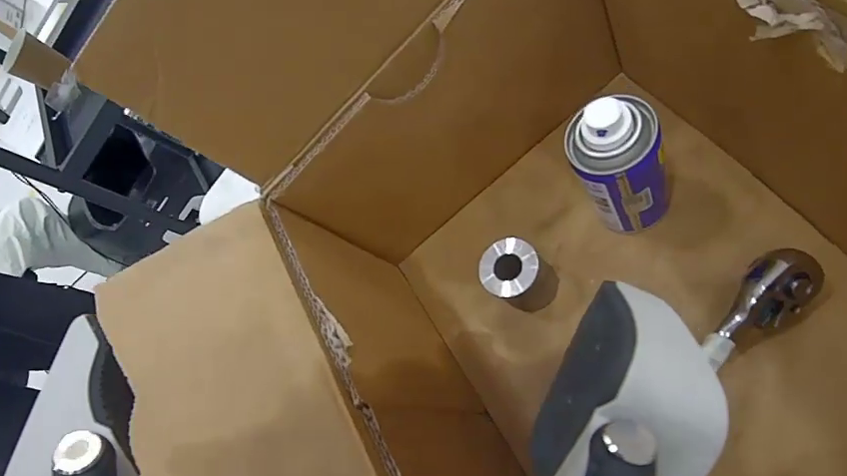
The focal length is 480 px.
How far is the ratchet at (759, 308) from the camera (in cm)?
24.4
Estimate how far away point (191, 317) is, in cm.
27.1
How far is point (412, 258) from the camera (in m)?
0.405
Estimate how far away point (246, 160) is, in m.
0.281
